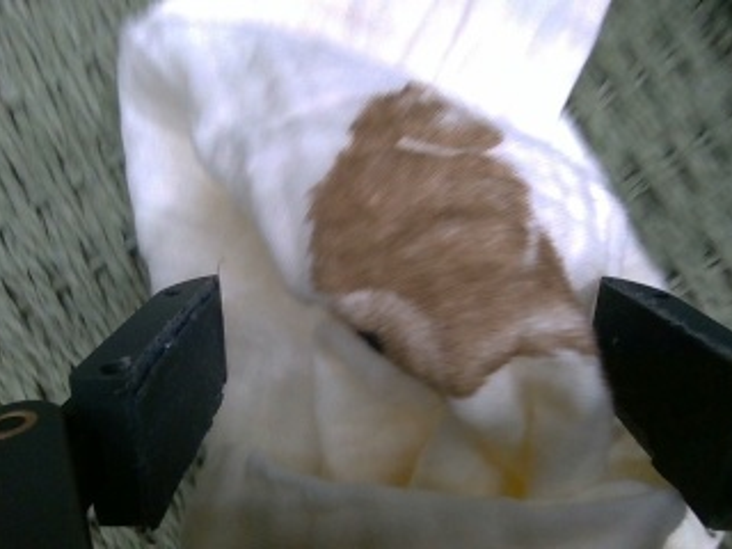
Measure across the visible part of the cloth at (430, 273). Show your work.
True span ≈ 12.0 cm
Opposite edges: (152, 273), (655, 273)
Span in pixels = 655 − 152 = 503 px
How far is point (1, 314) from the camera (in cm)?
12.2
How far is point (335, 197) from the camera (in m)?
0.099
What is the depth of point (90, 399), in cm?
6.3
